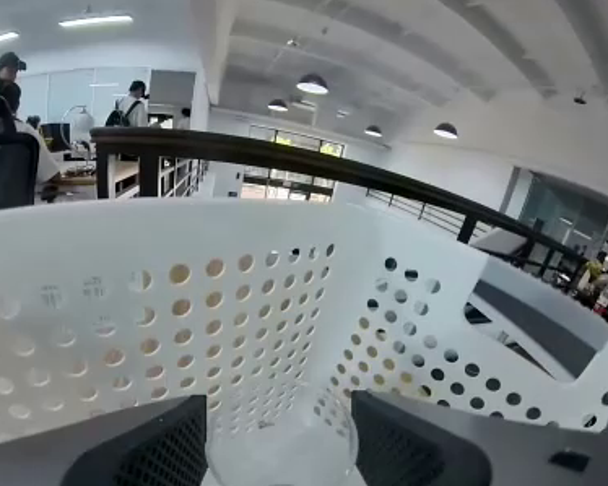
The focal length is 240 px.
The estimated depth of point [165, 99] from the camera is 4103mm.
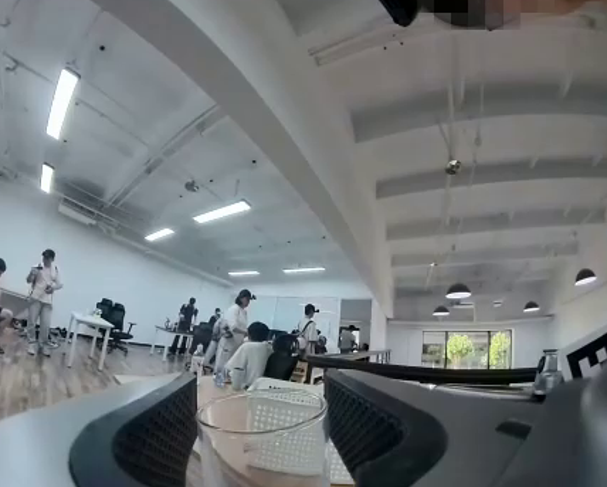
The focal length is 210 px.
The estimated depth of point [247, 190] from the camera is 4080mm.
